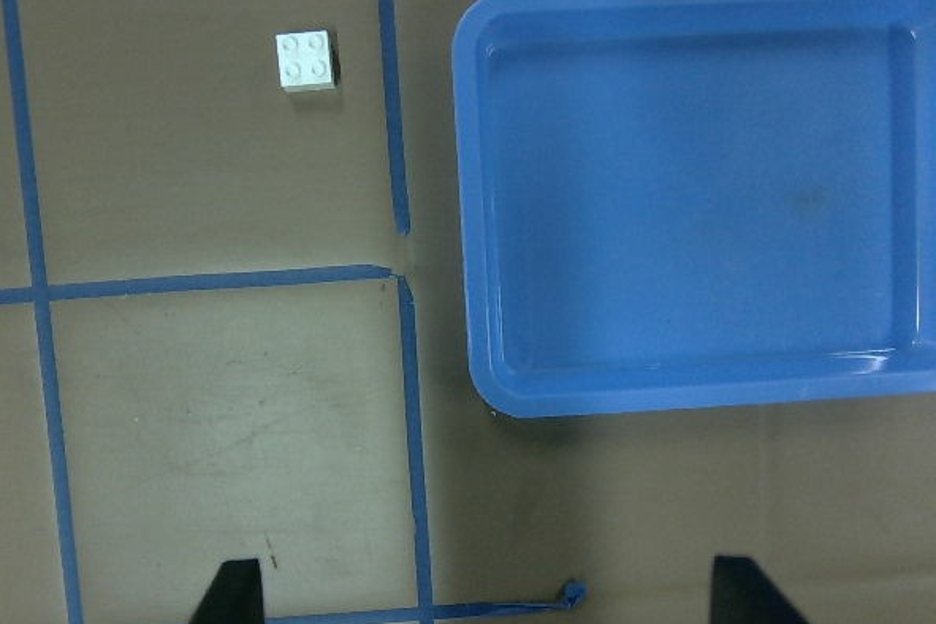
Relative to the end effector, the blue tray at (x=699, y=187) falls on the right.
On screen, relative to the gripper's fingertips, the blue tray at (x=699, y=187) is higher.
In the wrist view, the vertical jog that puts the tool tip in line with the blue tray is 9.8 cm up.
